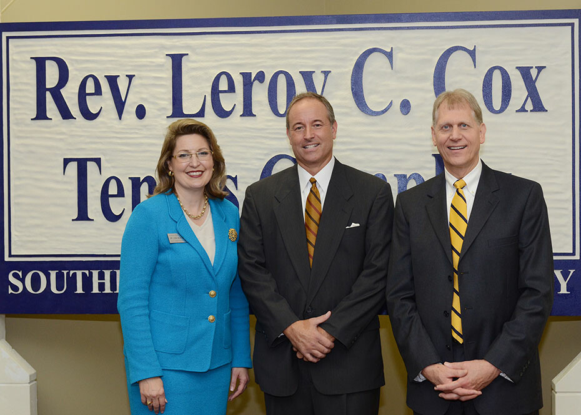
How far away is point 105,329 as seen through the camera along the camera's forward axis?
371 cm

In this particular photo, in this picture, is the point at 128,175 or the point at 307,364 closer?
the point at 307,364

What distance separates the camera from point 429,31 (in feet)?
9.66

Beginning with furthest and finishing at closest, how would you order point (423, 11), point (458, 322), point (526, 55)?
point (423, 11) → point (526, 55) → point (458, 322)

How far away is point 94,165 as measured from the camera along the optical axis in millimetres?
3061

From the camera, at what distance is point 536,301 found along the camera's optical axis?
6.46 feet

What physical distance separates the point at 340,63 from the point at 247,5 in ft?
3.64

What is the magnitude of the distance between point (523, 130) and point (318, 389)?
1.68 meters

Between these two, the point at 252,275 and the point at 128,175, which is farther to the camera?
the point at 128,175

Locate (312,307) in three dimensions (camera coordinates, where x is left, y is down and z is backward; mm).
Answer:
(-84, 378, -2217)

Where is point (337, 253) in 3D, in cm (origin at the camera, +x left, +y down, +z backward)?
(-18, 17, -223)

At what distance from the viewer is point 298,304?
7.32 feet

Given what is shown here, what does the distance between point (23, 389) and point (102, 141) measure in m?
1.35

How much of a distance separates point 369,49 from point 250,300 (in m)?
1.46

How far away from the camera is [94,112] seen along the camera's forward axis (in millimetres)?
3053

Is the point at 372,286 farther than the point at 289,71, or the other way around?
the point at 289,71

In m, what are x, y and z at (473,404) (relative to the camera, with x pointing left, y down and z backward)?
(-0.63, 0.68, -2.03)

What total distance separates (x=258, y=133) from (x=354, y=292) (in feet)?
3.88

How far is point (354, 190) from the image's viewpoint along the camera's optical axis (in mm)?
2311

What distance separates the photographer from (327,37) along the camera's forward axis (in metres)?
2.98

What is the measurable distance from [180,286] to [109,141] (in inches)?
48.9

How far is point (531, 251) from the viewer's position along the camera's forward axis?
198 centimetres

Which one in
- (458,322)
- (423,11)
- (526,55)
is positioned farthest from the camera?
(423,11)
